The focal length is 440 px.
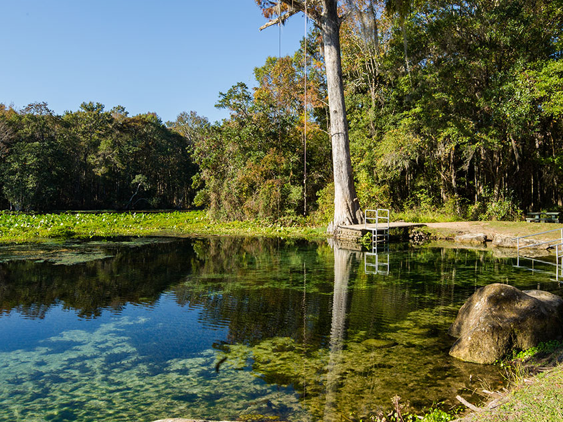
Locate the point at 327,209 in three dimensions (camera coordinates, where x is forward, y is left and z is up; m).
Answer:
(23.83, -2.60, 0.08)

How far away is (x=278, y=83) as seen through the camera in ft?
89.5

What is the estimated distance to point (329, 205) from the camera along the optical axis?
78.0ft

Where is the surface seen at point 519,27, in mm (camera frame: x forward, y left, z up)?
(18889, -10863, 8389)

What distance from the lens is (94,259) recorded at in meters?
15.0

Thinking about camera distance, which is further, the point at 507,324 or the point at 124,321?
the point at 124,321

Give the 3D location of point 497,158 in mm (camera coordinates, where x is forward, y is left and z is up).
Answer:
(22881, -11883, 2907)

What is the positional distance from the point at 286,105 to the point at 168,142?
1307 inches

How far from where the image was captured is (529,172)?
79.8ft

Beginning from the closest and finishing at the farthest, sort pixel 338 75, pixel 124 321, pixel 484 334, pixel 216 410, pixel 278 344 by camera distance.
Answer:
1. pixel 216 410
2. pixel 484 334
3. pixel 278 344
4. pixel 124 321
5. pixel 338 75

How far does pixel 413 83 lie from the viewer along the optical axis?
2129cm

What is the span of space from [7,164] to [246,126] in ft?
93.4

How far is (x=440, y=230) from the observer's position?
18242 millimetres

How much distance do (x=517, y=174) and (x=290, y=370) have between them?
22795mm

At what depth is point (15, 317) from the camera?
27.5 feet

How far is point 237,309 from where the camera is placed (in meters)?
8.48

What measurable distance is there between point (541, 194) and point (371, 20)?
52.5 ft

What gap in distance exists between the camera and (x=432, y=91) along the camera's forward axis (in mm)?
20819

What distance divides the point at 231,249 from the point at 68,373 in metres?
12.0

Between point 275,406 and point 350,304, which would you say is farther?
point 350,304

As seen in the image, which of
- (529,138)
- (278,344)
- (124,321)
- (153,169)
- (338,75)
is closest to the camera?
(278,344)

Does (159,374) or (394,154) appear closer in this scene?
(159,374)

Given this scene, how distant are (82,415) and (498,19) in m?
22.0
